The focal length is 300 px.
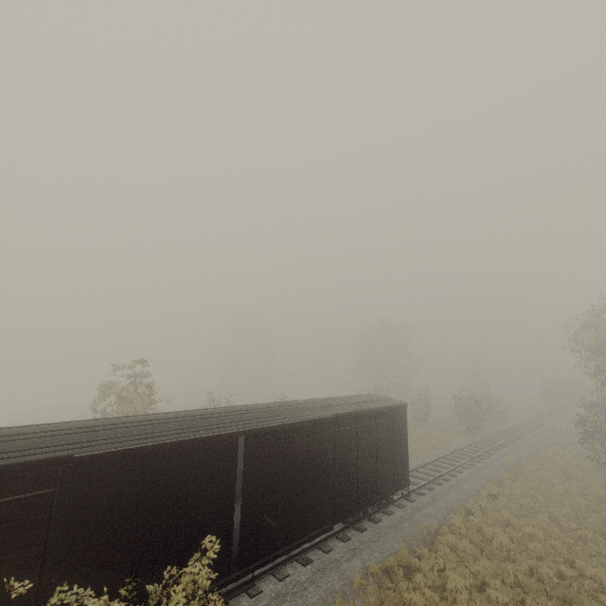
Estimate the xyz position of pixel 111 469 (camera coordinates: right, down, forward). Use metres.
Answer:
(-3.99, 3.46, 6.31)

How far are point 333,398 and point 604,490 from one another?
61.5 feet

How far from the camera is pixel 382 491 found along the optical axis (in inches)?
494

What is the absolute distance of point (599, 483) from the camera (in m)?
18.4

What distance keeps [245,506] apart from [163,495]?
2.40 metres

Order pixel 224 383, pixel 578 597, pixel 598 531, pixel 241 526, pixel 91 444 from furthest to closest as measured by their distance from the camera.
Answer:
pixel 224 383, pixel 598 531, pixel 578 597, pixel 241 526, pixel 91 444

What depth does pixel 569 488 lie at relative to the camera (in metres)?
18.4

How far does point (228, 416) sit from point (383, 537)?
8.52 metres

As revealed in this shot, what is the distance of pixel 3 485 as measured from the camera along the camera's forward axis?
5.23 m

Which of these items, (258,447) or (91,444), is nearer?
(91,444)

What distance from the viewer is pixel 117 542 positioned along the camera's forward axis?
6.24m

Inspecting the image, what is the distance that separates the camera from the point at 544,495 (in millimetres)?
16734

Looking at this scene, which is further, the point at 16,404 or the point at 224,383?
the point at 224,383

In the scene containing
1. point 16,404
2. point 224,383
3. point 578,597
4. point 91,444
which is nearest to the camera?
point 91,444

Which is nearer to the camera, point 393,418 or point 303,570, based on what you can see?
point 303,570

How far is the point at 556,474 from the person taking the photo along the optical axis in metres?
20.3

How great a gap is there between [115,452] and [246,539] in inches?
175

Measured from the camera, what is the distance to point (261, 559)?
330 inches

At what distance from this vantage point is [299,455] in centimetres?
975

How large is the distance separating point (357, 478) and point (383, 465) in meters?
1.90

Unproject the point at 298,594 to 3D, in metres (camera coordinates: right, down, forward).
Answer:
(-0.13, 8.69, 9.04)

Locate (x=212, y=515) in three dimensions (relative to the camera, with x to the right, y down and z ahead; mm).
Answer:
(-2270, 5336, 7605)
